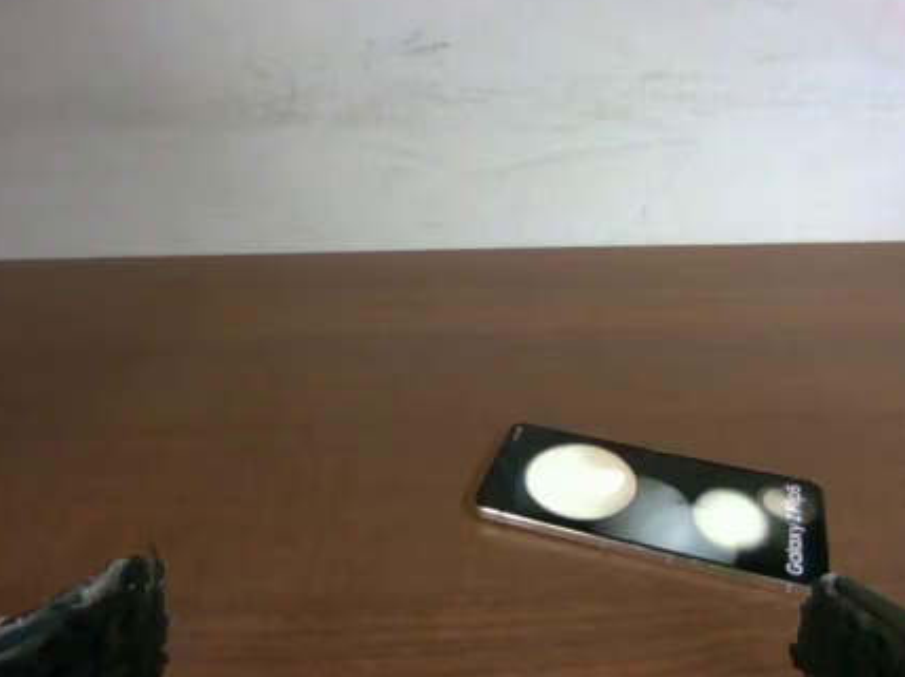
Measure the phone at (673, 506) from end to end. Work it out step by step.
Physical size ≈ 16.6 cm
Edges: (491, 464), (826, 542)
Size in pixels = √((826 − 491)² + (542 − 464)²) = 344 px
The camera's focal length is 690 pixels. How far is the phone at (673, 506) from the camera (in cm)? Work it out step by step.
Distance = focal length × physical size / size in pixels = 690 × 16.6 / 344 = 33.3 cm
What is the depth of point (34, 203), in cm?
60.1
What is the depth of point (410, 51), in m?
0.537
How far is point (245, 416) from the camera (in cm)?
41.9
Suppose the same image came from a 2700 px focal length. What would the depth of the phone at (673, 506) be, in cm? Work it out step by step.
Distance = focal length × physical size / size in pixels = 2700 × 16.6 / 344 = 130.3 cm
